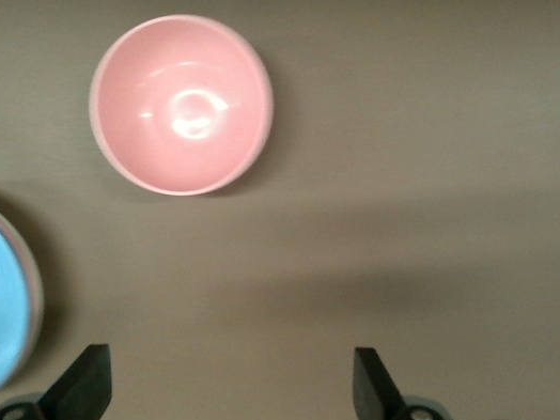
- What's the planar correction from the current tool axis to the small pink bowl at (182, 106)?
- 5.7 cm to the left, 12.3 cm up
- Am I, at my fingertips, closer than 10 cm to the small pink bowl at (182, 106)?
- no
